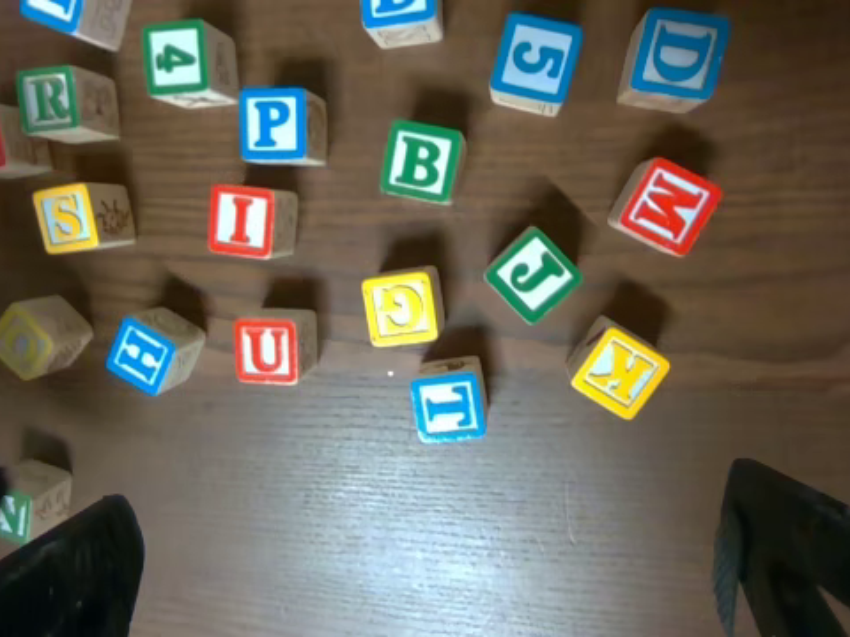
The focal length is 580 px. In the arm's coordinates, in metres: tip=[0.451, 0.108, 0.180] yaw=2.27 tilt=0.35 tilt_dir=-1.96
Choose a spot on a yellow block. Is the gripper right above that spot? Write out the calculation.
Yellow block: at (622, 372)
Going straight down, the gripper lands at: (476, 342)
Error right in the picture ≈ 0.063 m
Error up in the picture ≈ -0.006 m
Picture right, in the arm's axes = (cos(yaw), sin(yaw)) = (cos(2.27), sin(2.27)) = (-0.644, 0.765)
Picture up, in the arm's axes = (-sin(yaw), cos(yaw)) = (-0.765, -0.644)
Move = error right × picture right + error up × picture up = 0.063 × (-0.644, 0.765) + (-0.006) × (-0.765, -0.644) = (-0.036, 0.052) m
Target = tip + move = (0.451, 0.108) + (-0.036, 0.052) = (0.415, 0.160) m
Distance to move = √((-0.036)² + 0.052²) = 0.063 m
Lined up (within 0.02 m)? 0.063 ≥ 0.02, so no
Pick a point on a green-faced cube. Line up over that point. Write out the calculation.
Green-faced cube: at (425, 153)
Going straight down, the gripper lands at: (476, 342)
Error right in the picture ≈ -0.020 m
Error up in the picture ≈ 0.085 m
Picture right, in the arm's axes = (cos(yaw), sin(yaw)) = (cos(2.27), sin(2.27)) = (-0.644, 0.765)
Picture up, in the arm's axes = (-sin(yaw), cos(yaw)) = (-0.765, -0.644)
Move = error right × picture right + error up × picture up = -0.020 × (-0.644, 0.765) + 0.085 × (-0.765, -0.644) = (-0.052, -0.070) m
Target = tip + move = (0.451, 0.108) + (-0.052, -0.070) = (0.399, 0.038) m
Distance to move = √((-0.052)² + (-0.070)²) = 0.087 m
Already lined up (within 0.02 m)? 0.087 ≥ 0.02, so no
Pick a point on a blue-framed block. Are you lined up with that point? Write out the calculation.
Blue-framed block: at (564, 29)
Going straight down, the gripper lands at: (476, 342)
Error right in the picture ≈ 0.034 m
Error up in the picture ≈ 0.129 m
Picture right, in the arm's axes = (cos(yaw), sin(yaw)) = (cos(2.27), sin(2.27)) = (-0.644, 0.765)
Picture up, in the arm's axes = (-sin(yaw), cos(yaw)) = (-0.765, -0.644)
Move = error right × picture right + error up × picture up = 0.034 × (-0.644, 0.765) + 0.129 × (-0.765, -0.644) = (-0.121, -0.057) m
Target = tip + move = (0.451, 0.108) + (-0.121, -0.057) = (0.330, 0.051) m
Distance to move = √((-0.121)² + (-0.057)²) = 0.134 m
Lined up (within 0.02 m)? 0.134 ≥ 0.02, so no
